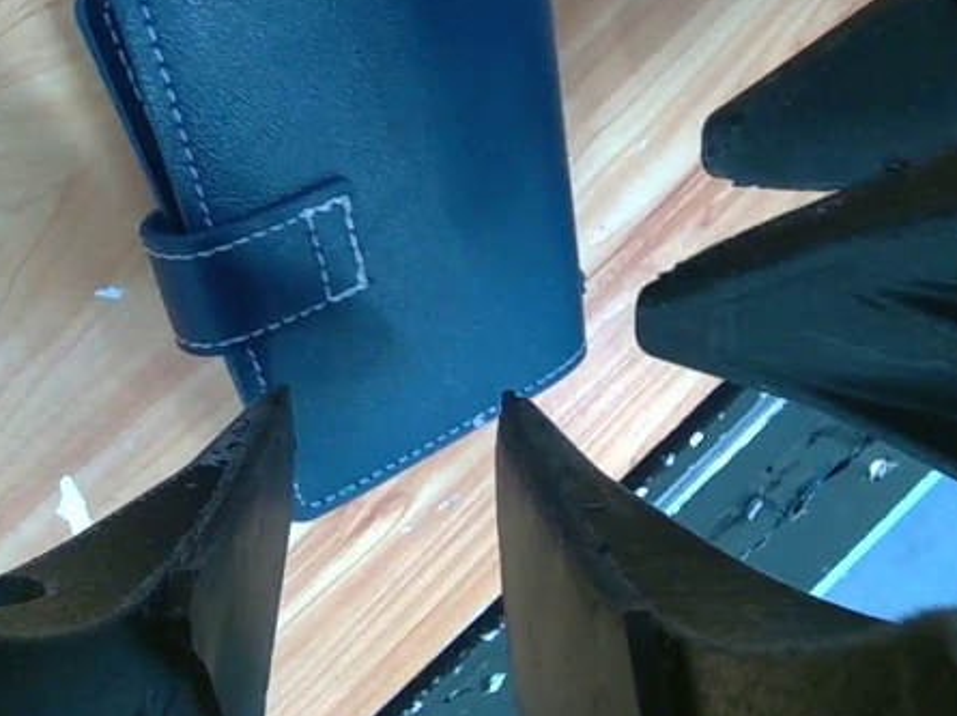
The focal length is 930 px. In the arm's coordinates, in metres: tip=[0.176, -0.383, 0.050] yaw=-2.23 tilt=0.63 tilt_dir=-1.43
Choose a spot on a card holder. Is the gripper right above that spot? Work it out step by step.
Card holder: at (321, 31)
Going straight down, the gripper lands at: (347, 360)
Error right in the image ≈ -0.005 m
Error up in the image ≈ 0.057 m
Image right, in the arm's axes = (cos(yaw), sin(yaw)) = (cos(-2.23), sin(-2.23)) = (-0.612, -0.790)
Image up, in the arm's axes = (-sin(yaw), cos(yaw)) = (0.790, -0.612)
Move = error right × image right + error up × image up = -0.005 × (-0.612, -0.790) + 0.057 × (0.790, -0.612) = (0.048, -0.031) m
New position = tip + move = (0.176, -0.383) + (0.048, -0.031) = (0.224, -0.414) m
Length of the move = √(0.048² + (-0.031)²) = 0.057 m
Lined up (within 0.02 m)? 0.057 ≥ 0.02, so no
